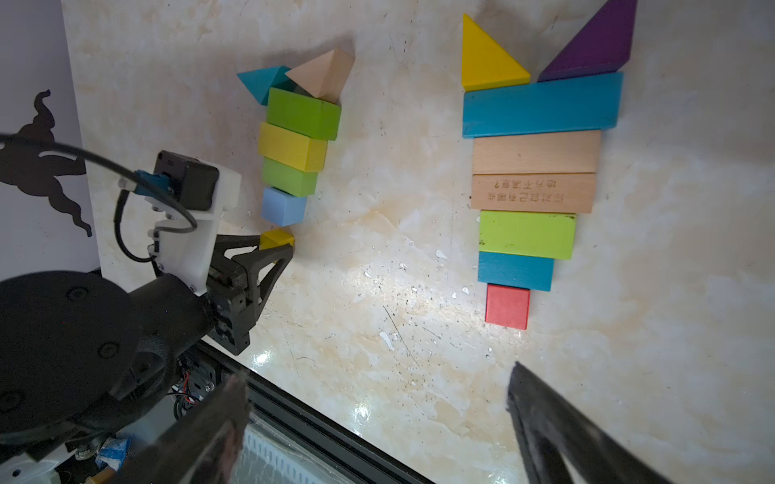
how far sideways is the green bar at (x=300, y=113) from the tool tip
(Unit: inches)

2.8 in left or so.

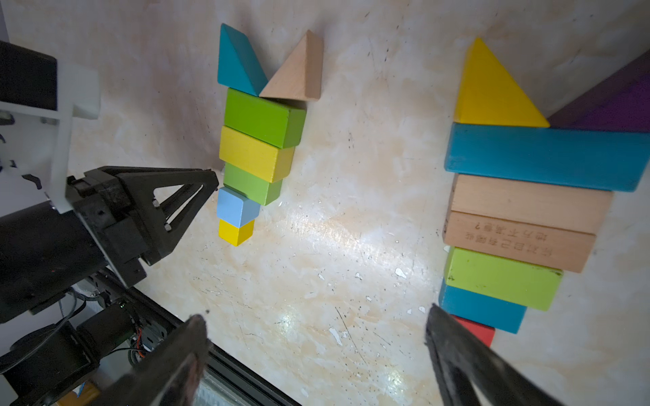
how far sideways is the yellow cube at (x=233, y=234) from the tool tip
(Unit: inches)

3.4 in left or so.

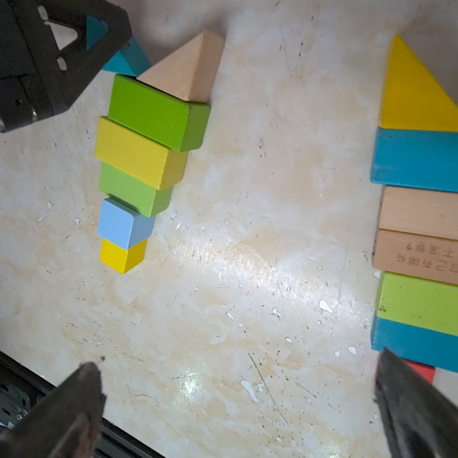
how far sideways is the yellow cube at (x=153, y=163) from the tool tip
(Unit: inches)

2.4 in left or so.

